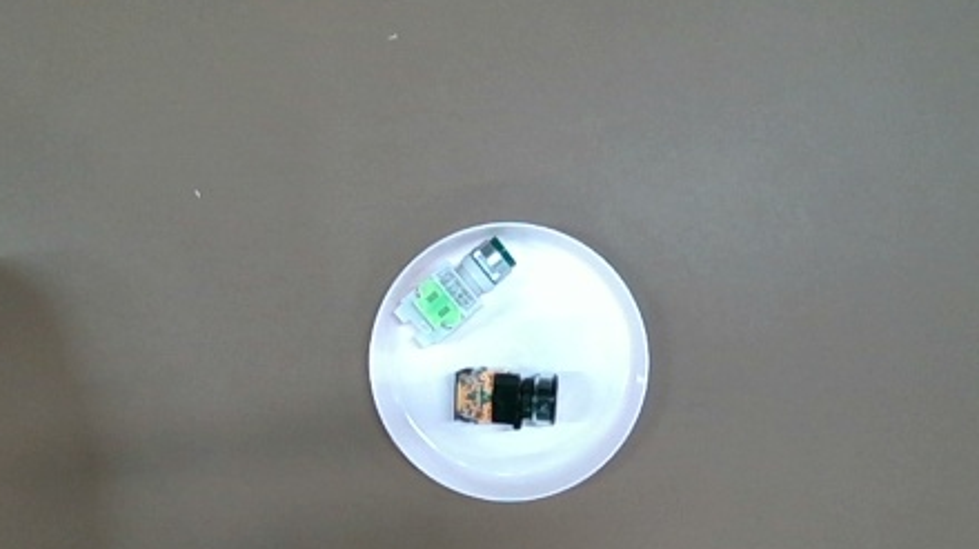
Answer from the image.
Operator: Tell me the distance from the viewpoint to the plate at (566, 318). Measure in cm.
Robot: 57.5
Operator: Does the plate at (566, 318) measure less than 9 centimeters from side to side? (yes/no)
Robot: No
